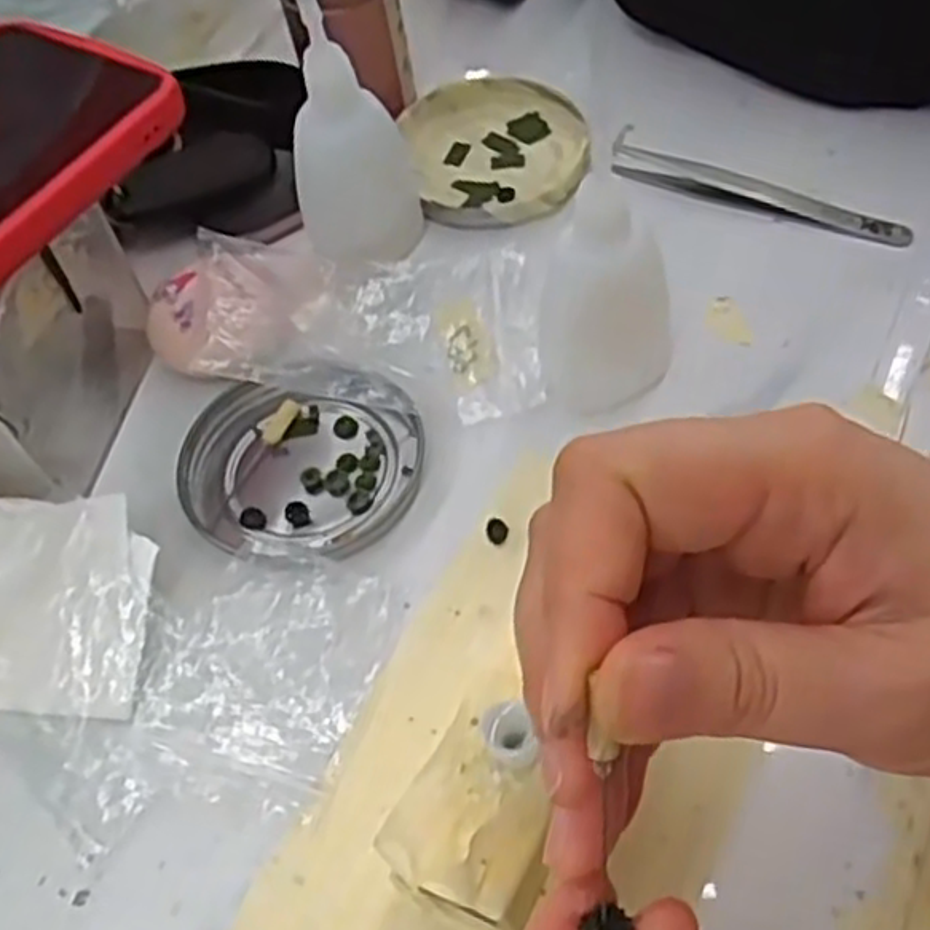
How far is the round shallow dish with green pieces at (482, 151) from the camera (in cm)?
41.0
